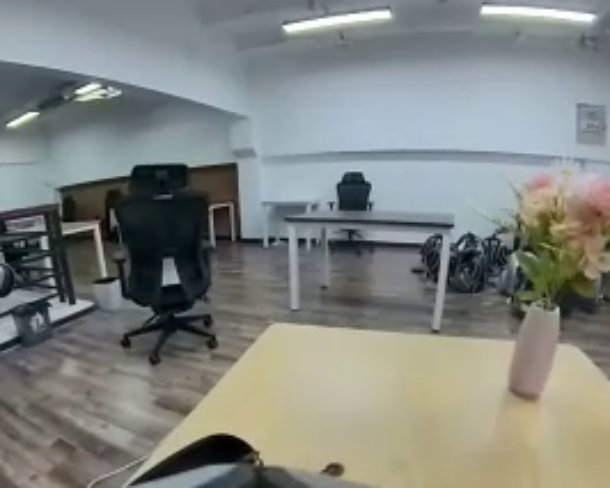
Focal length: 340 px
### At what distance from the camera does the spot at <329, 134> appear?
524.4 cm.

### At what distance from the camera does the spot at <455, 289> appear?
334.5 cm.

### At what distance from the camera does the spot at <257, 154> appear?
559.9 cm.

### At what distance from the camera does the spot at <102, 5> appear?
287.7 cm.

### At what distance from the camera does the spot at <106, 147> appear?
603.2 cm.

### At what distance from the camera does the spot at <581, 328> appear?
236.5 cm.

